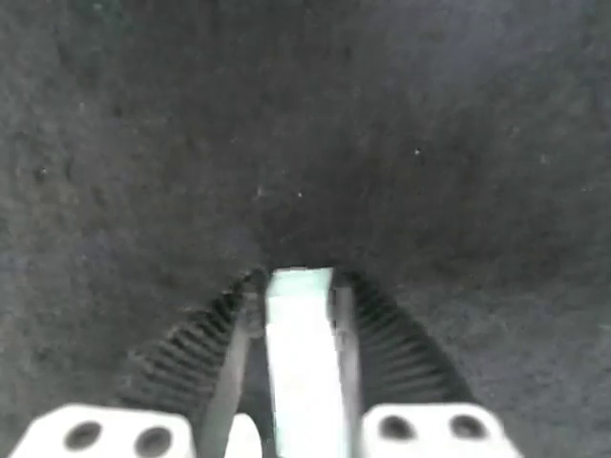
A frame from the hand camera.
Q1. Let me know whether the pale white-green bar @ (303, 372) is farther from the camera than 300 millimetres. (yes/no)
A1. no

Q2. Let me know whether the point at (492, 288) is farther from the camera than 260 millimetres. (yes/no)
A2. no

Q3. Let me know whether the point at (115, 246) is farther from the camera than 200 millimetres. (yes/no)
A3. no

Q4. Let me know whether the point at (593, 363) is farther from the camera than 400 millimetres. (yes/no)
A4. no

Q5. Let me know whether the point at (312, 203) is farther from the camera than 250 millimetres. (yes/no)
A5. no

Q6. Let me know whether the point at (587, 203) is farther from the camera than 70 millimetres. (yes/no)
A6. yes

